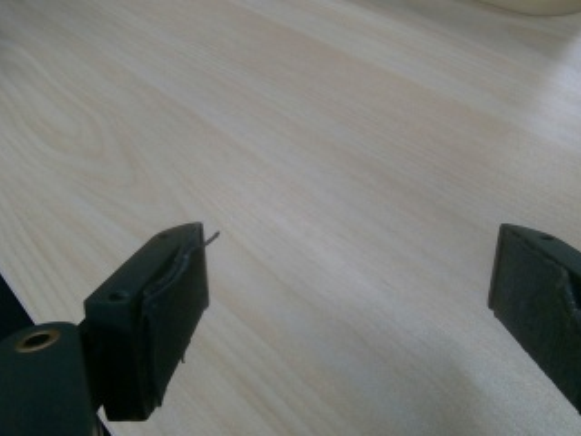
Q1. Quick one: the surface at (140,77) nearer the lens than the brass-coloured pivot rivet?
A1. No

Q2. What distance is the surface at (400,91) from the camera at in metres? Roughly is fine. Leave out the unit.
A2. 0.19

